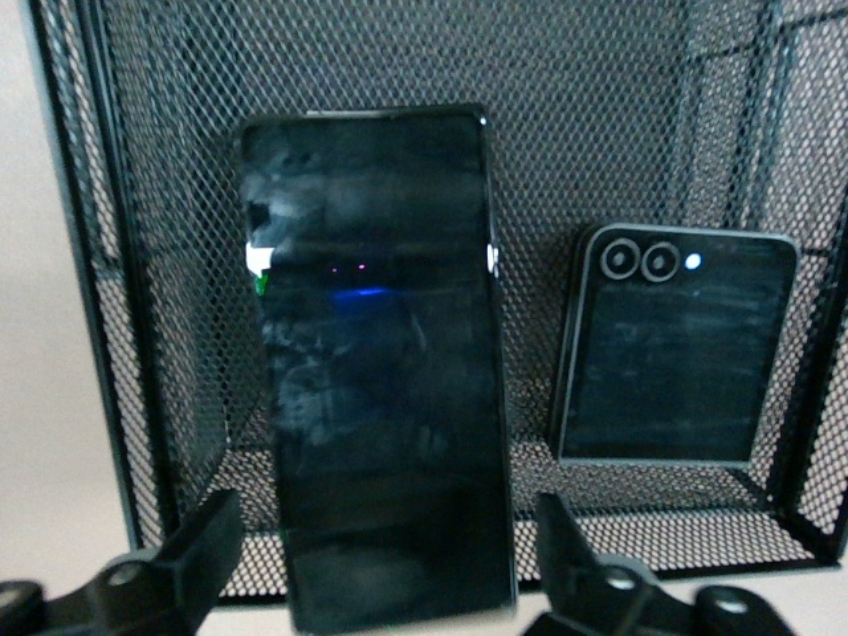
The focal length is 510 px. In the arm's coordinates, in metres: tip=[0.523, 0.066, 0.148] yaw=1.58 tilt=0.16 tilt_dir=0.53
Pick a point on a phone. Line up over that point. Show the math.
Phone: at (676, 312)
Where the gripper would land: (392, 489)
Gap right in the image ≈ 0.096 m
Gap up in the image ≈ 0.058 m
Image right, in the arm's axes = (cos(yaw), sin(yaw)) = (cos(1.58), sin(1.58)) = (-0.009, 1.000)
Image up, in the arm's axes = (-sin(yaw), cos(yaw)) = (-1.000, -0.009)
Move = gap right * image right + gap up * image up = 0.096 * (-0.009, 1.000) + 0.058 * (-1.000, -0.009) = (-0.059, 0.095) m
Target = tip + move = (0.523, 0.066) + (-0.059, 0.095) = (0.464, 0.161) m
Distance to move = sqrt((-0.059)^2 + 0.095^2) = 0.112 m
Lined up before the move (within 0.02 m)? 0.112 >= 0.02, so no
